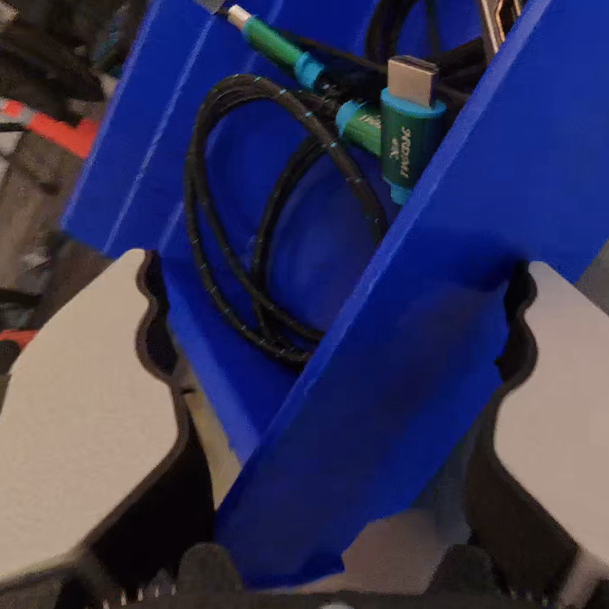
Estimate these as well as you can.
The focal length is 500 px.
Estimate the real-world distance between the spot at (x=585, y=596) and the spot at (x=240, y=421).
0.136 m

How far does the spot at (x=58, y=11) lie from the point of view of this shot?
1.718 m

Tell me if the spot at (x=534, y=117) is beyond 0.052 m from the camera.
yes

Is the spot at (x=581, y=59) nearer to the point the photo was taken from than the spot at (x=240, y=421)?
yes

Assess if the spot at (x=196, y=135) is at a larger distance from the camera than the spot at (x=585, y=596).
yes

